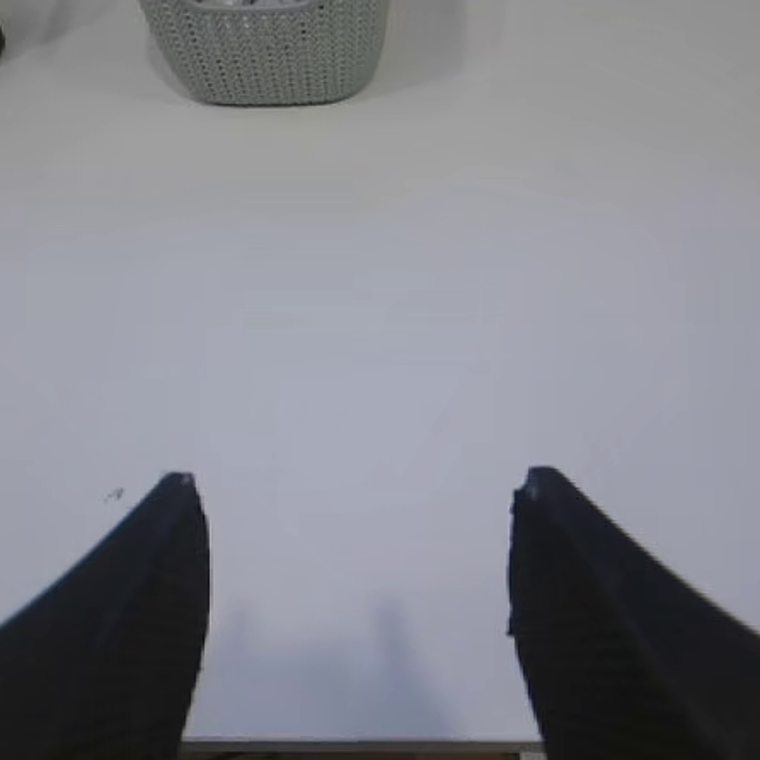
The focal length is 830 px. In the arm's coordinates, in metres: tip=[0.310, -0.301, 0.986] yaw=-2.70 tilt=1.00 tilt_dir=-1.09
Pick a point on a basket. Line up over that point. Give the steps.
Basket: pixel (310, 51)
Spot straight below the gripper: (377, 715)
Error right in the image: about -0.028 m
Error up in the image: about 0.354 m
Image right, in the arm's axes = (cos(yaw), sin(yaw)) = (cos(-2.70), sin(-2.70)) = (-0.904, -0.427)
Image up, in the arm's axes = (-sin(yaw), cos(yaw)) = (0.427, -0.904)
Move = error right * image right + error up * image up = -0.028 * (-0.904, -0.427) + 0.354 * (0.427, -0.904) = (0.176, -0.308) m
Goal = tip + move = (0.310, -0.301) + (0.176, -0.308) = (0.486, -0.609) m
Distance to move = sqrt(0.176^2 + (-0.308)^2) = 0.355 m
Lined up before moving (within 0.02 m)? 0.355 >= 0.02, so no
